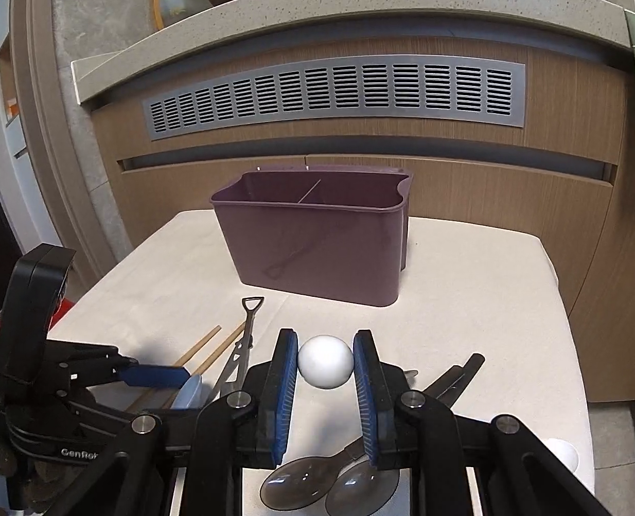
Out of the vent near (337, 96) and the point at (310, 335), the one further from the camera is the vent near (337, 96).
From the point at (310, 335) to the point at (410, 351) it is 9.0 centimeters.
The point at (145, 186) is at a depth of 57.6 centimeters.
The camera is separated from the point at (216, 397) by 23.0 centimeters.
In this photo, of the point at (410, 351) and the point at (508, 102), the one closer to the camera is the point at (410, 351).
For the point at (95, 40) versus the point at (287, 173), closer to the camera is the point at (287, 173).
